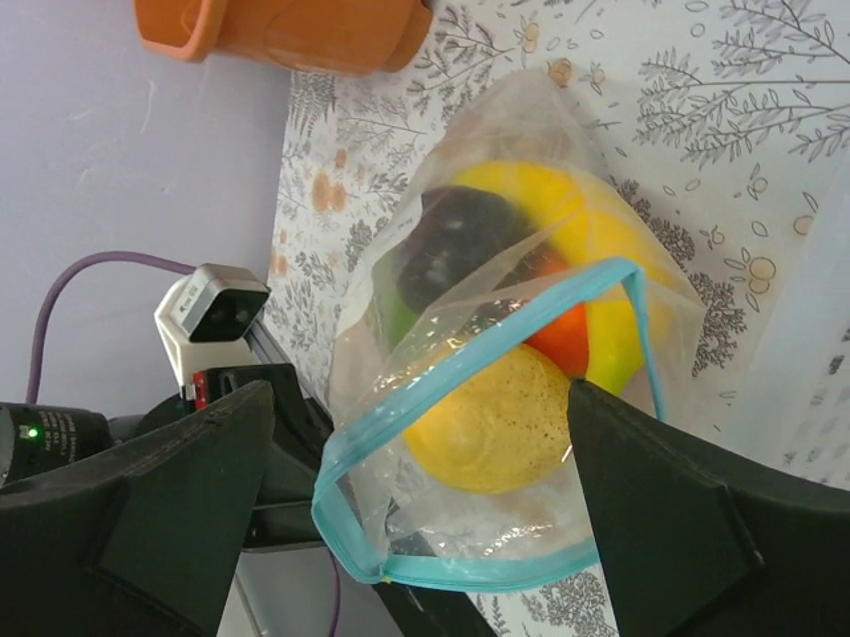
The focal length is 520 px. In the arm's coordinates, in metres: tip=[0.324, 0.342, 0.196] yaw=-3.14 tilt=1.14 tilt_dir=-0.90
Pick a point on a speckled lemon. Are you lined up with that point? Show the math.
Speckled lemon: at (494, 437)
Going straight down, the gripper lands at: (597, 365)
Offset right in the picture ≈ -0.032 m
Offset up in the picture ≈ -0.032 m
Picture right, in the arm's axes = (cos(yaw), sin(yaw)) = (cos(-3.14), sin(-3.14)) = (-1.000, -0.002)
Picture up, in the arm's axes = (-sin(yaw), cos(yaw)) = (0.002, -1.000)
Move = offset right × picture right + offset up × picture up = -0.032 × (-1.000, -0.002) + (-0.032) × (0.002, -1.000) = (0.032, 0.032) m
Target = tip + move = (0.324, 0.342) + (0.032, 0.032) = (0.356, 0.374) m
Length of the move = √(0.032² + 0.032²) = 0.045 m
Lined up (within 0.02 m)? 0.045 ≥ 0.02, so no
